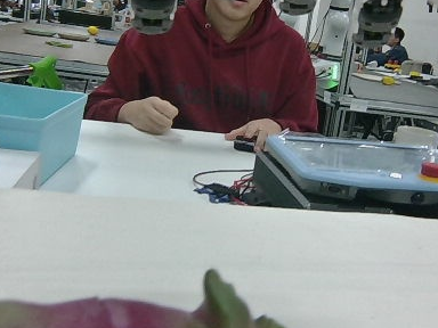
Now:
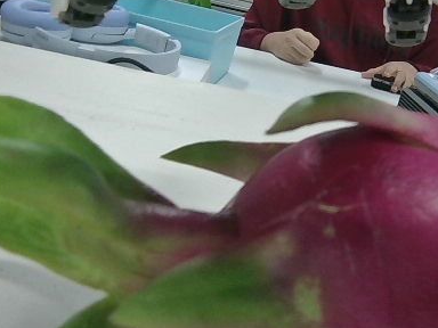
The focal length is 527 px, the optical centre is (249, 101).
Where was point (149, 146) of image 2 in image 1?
out of view
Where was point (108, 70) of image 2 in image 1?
out of view
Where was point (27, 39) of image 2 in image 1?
out of view
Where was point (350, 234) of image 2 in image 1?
out of view
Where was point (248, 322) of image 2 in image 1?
out of view
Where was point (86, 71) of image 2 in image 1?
out of view
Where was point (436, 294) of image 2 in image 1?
out of view
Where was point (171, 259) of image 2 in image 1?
out of view
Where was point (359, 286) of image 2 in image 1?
out of view
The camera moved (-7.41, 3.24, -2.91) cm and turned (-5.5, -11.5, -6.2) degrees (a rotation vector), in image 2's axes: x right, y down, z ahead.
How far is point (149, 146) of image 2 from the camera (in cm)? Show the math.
In image 1: out of view, so can't triangulate
Depth ≈ 36.7 cm
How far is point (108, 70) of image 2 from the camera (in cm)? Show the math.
In image 1: out of view, so can't triangulate
Depth ≈ 52.2 cm
